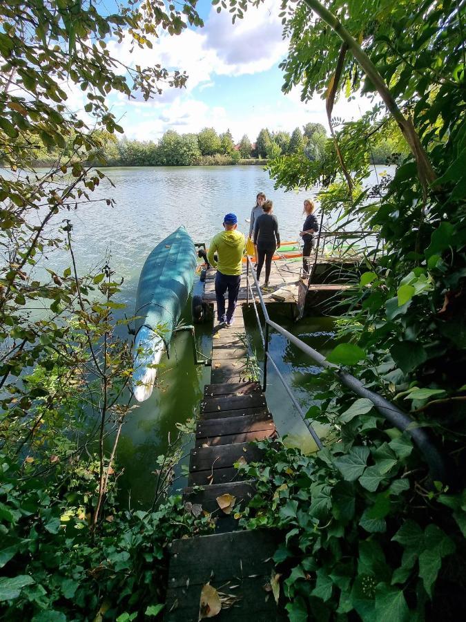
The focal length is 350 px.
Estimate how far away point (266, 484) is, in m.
2.608
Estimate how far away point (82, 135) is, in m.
2.430
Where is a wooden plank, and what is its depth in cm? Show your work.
Pixel: (221, 557)
Edges: (170, 565), (275, 547)
Apparent size = sqrt((275 - 170)^2 + (565 - 547)^2) = 107 px
Physical size: about 69.2 cm
Distance from the camera = focal length * physical size / apparent size = 350 * 69.2 / 107 = 226.4 cm
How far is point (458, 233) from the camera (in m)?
1.641
